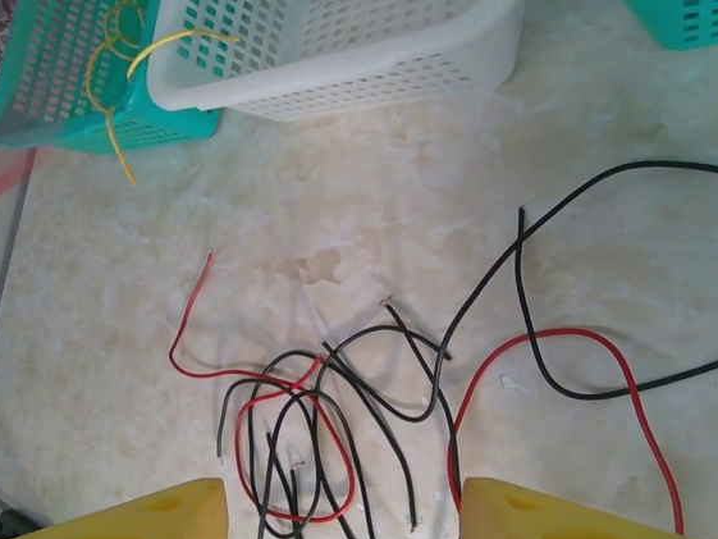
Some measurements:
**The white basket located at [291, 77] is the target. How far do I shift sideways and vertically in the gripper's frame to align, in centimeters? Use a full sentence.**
The alignment correction needed for the white basket located at [291, 77] in the gripper frame is 2.6 cm to the left and 6.9 cm up.

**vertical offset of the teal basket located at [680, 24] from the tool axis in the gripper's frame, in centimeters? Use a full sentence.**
In gripper coordinates, the vertical correction needed to align with the teal basket located at [680, 24] is 9.2 cm up.

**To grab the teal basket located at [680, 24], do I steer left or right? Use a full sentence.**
The teal basket located at [680, 24] lies to the gripper's right.

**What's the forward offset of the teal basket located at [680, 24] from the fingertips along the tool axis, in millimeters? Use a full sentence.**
The along-axis distance from the fingertips to the teal basket located at [680, 24] works out to 197 mm.

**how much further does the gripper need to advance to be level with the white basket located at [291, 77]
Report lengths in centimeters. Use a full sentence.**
Moving straight along its axis, the tool tip reaches the level of the white basket located at [291, 77] after 23.1 cm.

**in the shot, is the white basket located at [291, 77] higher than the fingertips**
Yes.

